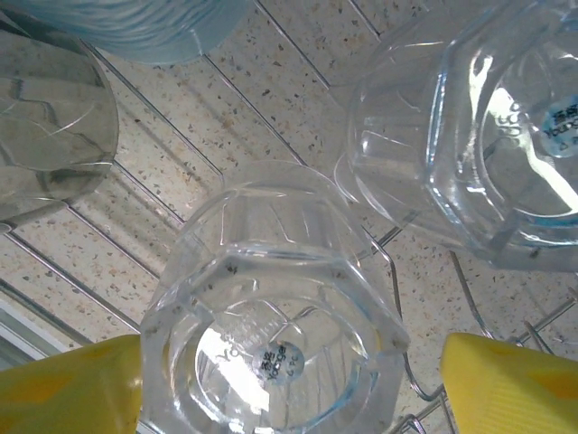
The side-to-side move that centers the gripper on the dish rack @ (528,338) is 160 millimeters right.
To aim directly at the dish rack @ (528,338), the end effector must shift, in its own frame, down.
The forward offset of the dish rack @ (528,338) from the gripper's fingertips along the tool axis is 111 millimeters.
